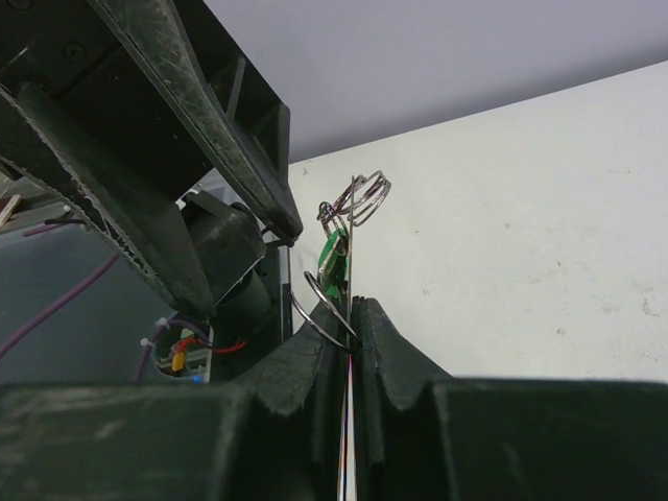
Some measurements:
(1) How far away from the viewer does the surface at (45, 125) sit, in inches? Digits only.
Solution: 4.7
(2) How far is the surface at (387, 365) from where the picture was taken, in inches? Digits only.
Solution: 3.4
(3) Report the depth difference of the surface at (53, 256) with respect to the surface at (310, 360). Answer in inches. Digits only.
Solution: 22.4
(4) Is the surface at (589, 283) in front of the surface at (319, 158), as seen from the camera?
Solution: yes
